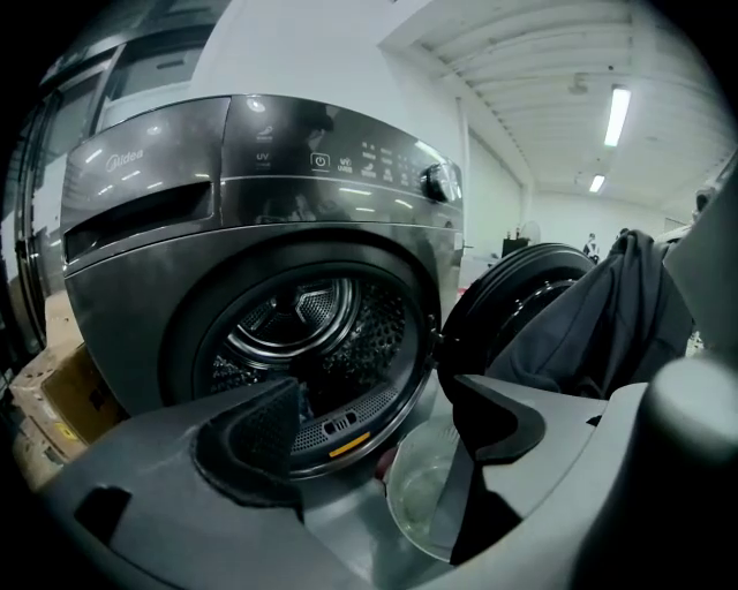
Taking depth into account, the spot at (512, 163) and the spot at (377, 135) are 14.1 ft apart.
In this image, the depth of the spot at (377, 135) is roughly 0.5 ft.
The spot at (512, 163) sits 7.9 ft from the camera.
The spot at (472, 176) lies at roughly 6.1 ft from the camera.
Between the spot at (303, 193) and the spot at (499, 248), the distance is 12.2 ft.
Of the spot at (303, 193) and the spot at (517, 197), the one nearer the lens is the spot at (303, 193).
